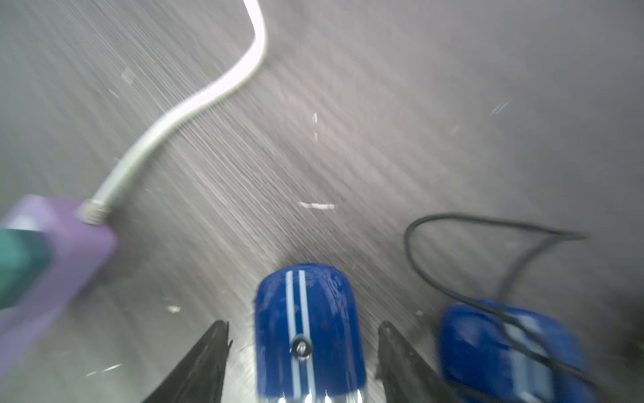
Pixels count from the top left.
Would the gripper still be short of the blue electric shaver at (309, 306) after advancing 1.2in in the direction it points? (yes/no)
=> no
